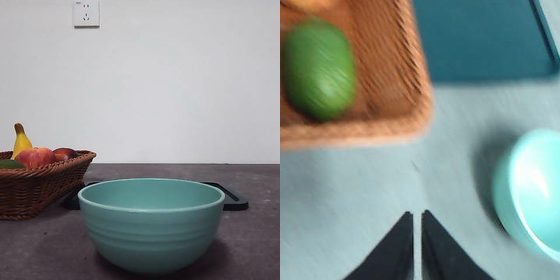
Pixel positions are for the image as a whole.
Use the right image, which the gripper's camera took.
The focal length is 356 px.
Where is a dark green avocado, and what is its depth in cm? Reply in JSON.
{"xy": [319, 68], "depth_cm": 25.5}
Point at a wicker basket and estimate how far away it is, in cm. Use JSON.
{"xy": [397, 97], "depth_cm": 30.2}
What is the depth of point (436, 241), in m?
0.097
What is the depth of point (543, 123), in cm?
43.8
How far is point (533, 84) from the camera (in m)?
0.455
